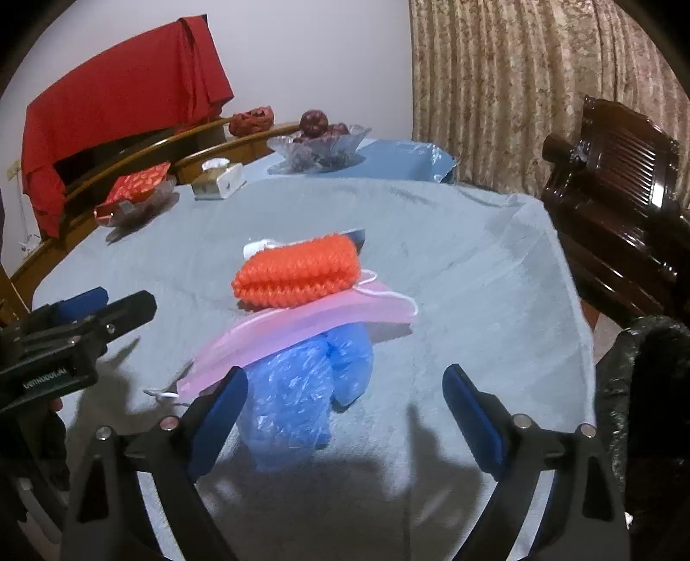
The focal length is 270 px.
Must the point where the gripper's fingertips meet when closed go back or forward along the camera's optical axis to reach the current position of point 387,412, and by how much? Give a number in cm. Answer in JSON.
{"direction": "forward", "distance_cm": 2.3}

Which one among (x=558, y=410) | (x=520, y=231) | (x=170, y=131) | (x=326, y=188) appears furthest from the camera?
(x=170, y=131)

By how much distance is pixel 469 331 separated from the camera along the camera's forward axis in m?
0.193

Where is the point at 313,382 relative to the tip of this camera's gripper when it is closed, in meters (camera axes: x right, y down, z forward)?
(-0.017, 0.009, 0.000)

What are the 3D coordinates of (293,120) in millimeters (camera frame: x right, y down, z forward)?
(-356, -1210, 1541)

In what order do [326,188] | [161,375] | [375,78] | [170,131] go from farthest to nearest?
[375,78], [170,131], [326,188], [161,375]

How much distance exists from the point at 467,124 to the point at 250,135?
1680 mm

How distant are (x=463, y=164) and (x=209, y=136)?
1.931m

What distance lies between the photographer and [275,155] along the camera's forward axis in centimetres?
84.1

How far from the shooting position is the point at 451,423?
5.51 inches

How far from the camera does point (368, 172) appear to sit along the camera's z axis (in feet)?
1.810

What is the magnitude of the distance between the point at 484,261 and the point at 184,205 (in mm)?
648

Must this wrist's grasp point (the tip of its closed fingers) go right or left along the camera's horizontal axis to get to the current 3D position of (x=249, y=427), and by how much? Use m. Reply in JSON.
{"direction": "left", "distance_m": 0.050}

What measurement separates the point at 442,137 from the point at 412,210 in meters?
2.165

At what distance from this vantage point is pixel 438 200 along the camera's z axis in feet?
1.172

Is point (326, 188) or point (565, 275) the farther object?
point (326, 188)

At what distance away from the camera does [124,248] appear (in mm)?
419

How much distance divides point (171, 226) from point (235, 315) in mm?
368

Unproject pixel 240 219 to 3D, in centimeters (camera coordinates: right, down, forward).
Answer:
(-17.4, -12.5, 40.7)

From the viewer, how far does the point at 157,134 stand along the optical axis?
89.8cm

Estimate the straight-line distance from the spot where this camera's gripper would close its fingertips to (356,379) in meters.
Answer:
0.017

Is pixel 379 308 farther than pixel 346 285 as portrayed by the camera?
No

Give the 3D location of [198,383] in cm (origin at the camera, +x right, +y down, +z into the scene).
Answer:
(-8.5, 5.2, 13.1)

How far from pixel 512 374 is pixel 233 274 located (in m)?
0.291

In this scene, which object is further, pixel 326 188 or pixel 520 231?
pixel 326 188

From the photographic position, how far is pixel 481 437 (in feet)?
0.227

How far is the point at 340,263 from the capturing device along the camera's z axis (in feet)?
0.695
